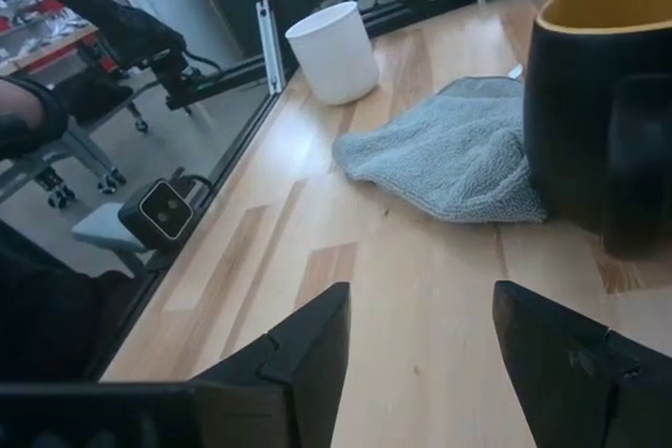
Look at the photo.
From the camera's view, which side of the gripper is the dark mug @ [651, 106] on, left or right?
Right
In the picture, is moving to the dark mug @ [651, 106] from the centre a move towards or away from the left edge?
Away from
